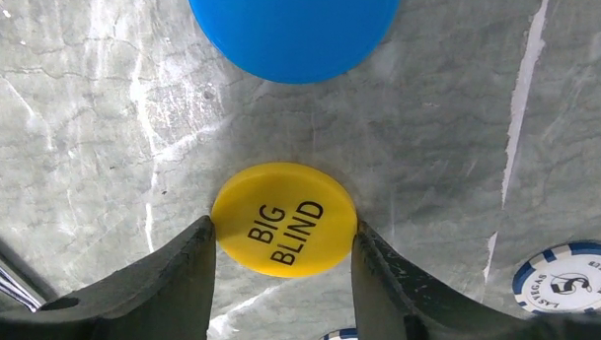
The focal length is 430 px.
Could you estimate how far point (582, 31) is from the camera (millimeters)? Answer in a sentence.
Point (582, 31) is at a depth of 105 mm.
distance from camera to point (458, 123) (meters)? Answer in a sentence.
Measured from the camera, point (458, 123) is 0.123 m away.
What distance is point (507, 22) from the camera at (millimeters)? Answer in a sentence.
Point (507, 22) appears at a camera distance of 105 mm.
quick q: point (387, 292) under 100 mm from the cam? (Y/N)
Y
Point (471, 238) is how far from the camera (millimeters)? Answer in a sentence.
From the viewpoint of this photo, point (471, 238) is 150 mm away.
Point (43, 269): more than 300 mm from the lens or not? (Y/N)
N
